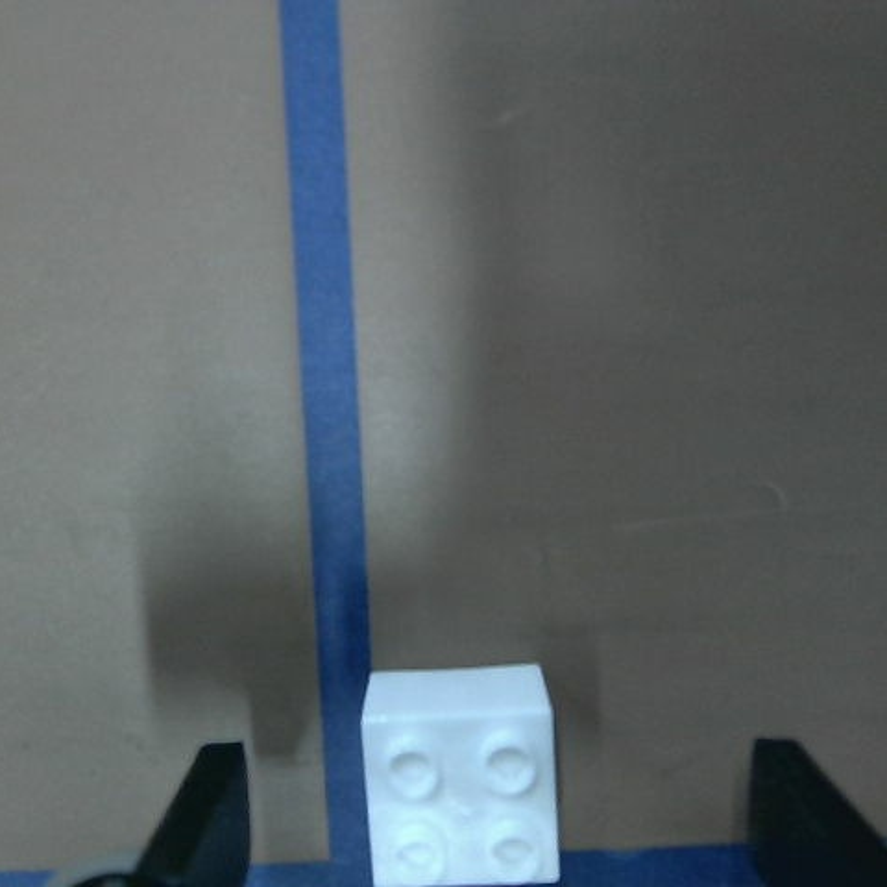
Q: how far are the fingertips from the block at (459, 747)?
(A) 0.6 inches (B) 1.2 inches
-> (A)
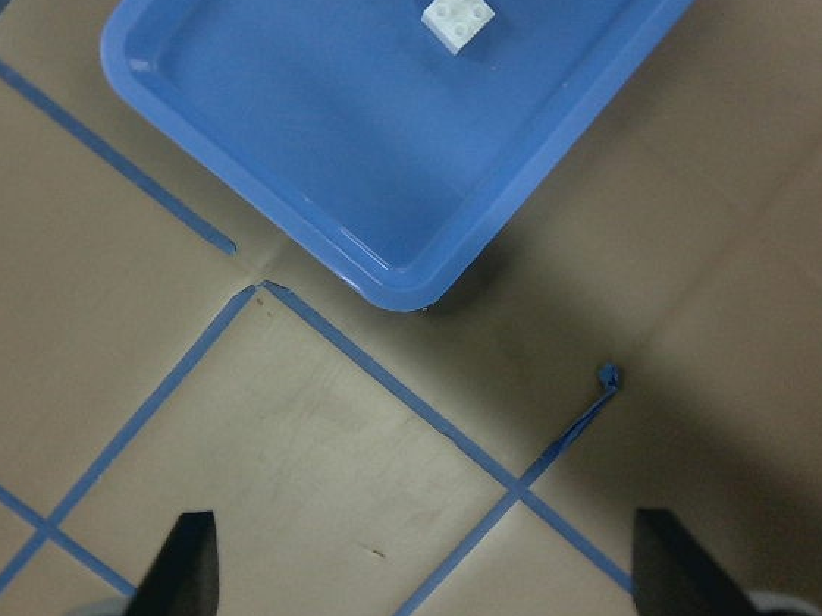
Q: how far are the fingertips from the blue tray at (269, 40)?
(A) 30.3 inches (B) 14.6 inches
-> (B)
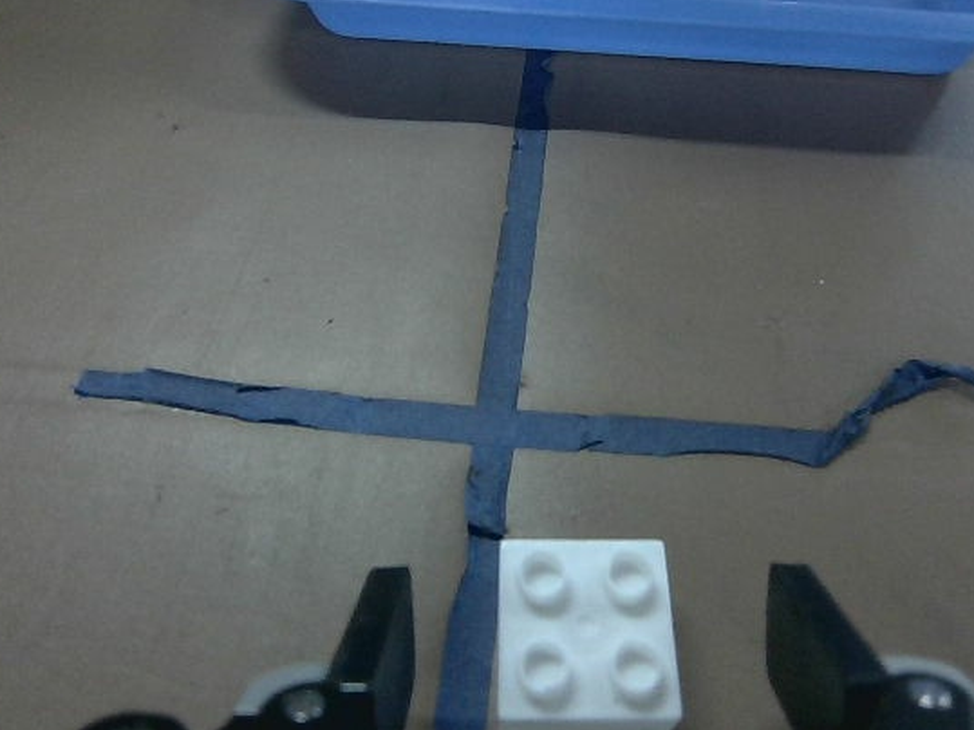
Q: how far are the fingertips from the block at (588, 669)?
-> 0.5 inches
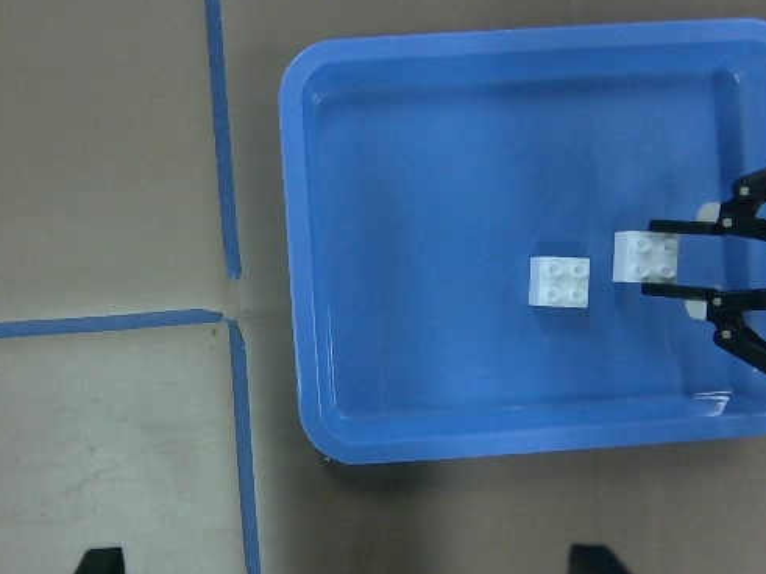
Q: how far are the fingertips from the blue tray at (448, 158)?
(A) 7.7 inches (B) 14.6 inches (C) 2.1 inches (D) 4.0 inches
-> (B)
